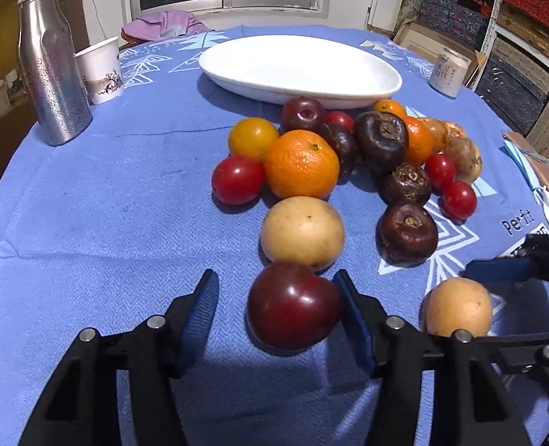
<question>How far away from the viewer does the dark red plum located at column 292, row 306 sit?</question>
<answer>Maybe 3.4 inches.</answer>
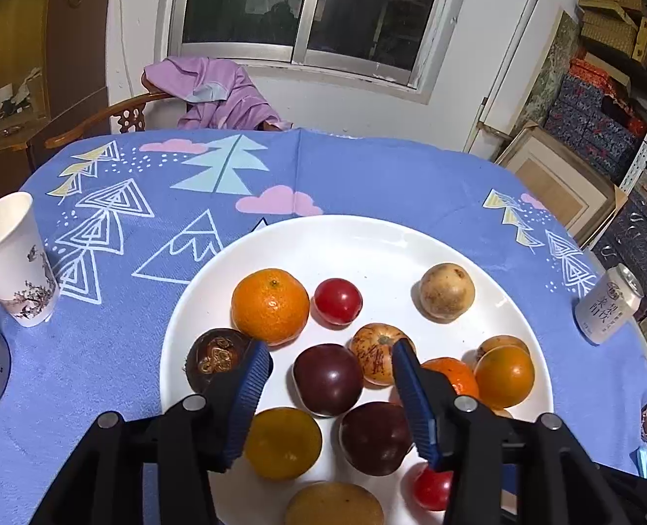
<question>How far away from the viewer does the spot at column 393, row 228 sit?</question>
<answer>Maybe 9.9 inches.</answer>
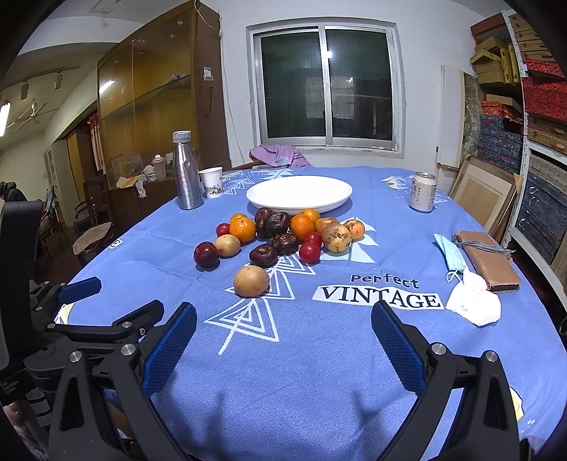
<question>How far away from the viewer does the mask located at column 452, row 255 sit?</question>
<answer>Maybe 10.8 inches.</answer>
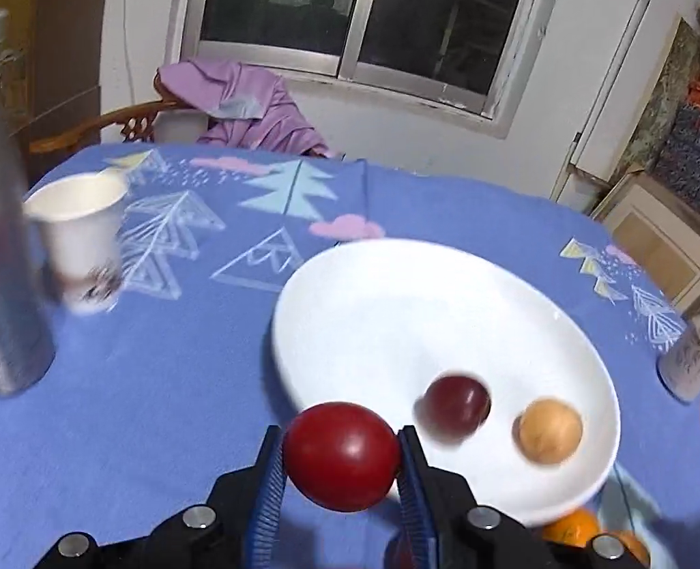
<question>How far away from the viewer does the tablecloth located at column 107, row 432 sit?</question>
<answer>Maybe 7.7 inches.</answer>
